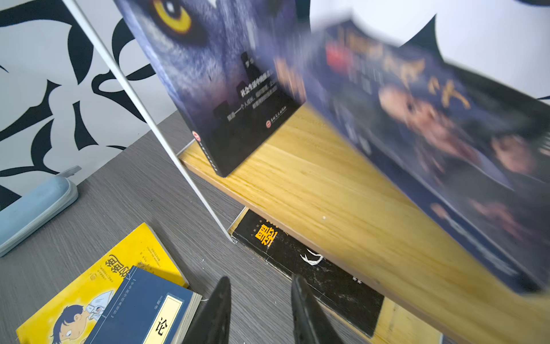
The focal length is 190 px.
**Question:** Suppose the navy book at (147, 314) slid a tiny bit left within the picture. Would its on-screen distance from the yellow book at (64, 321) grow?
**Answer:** no

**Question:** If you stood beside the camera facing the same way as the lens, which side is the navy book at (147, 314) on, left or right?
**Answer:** left

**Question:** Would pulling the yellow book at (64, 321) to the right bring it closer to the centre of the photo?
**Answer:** yes

